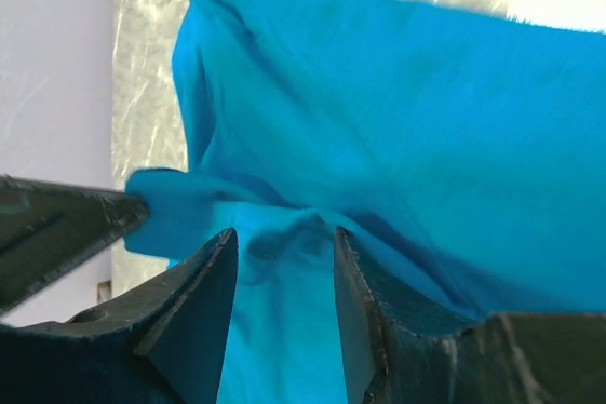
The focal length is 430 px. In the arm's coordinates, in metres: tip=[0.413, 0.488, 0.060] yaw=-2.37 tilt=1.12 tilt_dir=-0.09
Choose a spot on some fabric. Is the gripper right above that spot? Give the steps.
Fabric: pixel (465, 138)
Where the gripper would land: (341, 230)
Error right in the image: about 0.050 m
Error up in the image: about 0.036 m
Image right, in the arm's axes = (cos(yaw), sin(yaw)) = (cos(-2.37), sin(-2.37)) = (-0.717, -0.697)
Image up, in the arm's axes = (-sin(yaw), cos(yaw)) = (0.697, -0.717)
Move = error right * image right + error up * image up = 0.050 * (-0.717, -0.697) + 0.036 * (0.697, -0.717) = (-0.011, -0.061) m
Target = tip + move = (0.413, 0.488) + (-0.011, -0.061) = (0.402, 0.427) m
Length of the move = sqrt((-0.011)^2 + (-0.061)^2) = 0.062 m
Lined up (within 0.02 m)? 0.062 >= 0.02, so no
